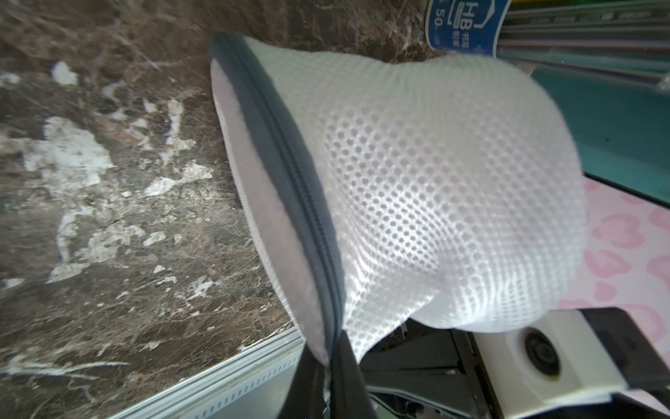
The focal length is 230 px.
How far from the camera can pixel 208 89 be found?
0.150 meters

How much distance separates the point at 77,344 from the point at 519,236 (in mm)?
297

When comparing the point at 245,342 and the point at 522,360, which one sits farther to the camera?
the point at 245,342

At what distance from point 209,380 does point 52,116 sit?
33.9 centimetres

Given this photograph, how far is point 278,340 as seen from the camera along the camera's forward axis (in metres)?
0.389

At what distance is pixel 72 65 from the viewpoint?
112mm

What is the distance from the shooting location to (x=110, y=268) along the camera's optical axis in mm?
171

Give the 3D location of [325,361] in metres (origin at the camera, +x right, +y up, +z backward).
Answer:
(-0.001, -0.044, -0.073)

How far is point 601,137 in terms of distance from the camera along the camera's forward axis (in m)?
0.189

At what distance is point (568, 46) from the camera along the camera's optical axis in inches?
6.35

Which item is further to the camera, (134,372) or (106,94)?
(134,372)

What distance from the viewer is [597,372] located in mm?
102

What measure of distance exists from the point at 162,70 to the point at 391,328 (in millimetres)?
172

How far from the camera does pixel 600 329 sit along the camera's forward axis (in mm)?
111

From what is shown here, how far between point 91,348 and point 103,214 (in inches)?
4.91

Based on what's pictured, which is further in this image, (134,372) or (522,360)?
(134,372)

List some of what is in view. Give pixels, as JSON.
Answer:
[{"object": "grey zip", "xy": [298, 181]}]

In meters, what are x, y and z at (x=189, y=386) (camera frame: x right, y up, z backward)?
(-0.179, -0.216, -0.305)
